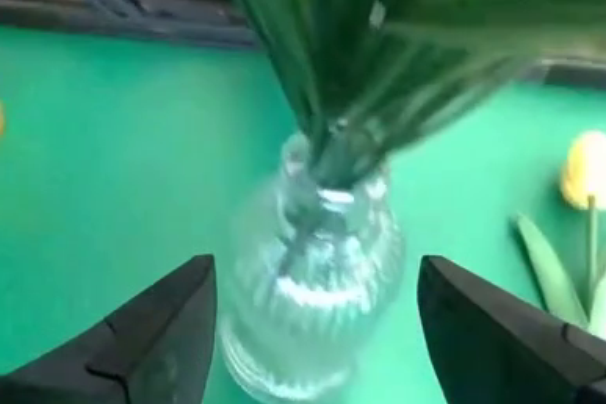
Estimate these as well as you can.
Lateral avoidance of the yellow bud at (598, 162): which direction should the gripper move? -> left
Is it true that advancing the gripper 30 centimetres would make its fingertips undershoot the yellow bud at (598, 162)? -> no
